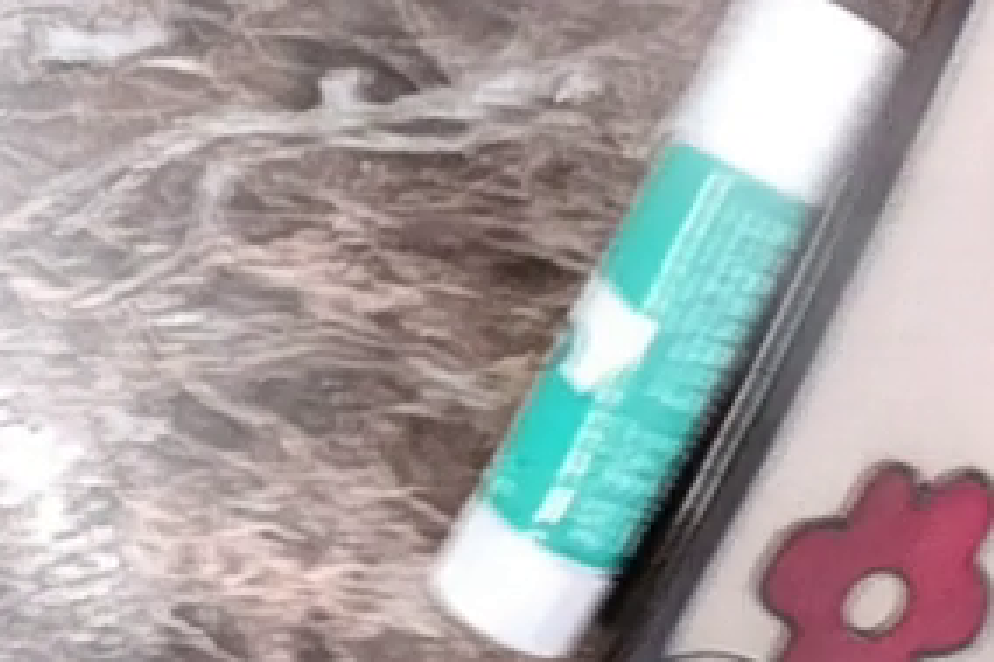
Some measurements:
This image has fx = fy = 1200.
(1) Check the length of the glue stick. Answer in mm. Leave out the unit.
Solution: 82
(2) The glue stick width? Answer in mm. Leave out the unit.
Solution: 19
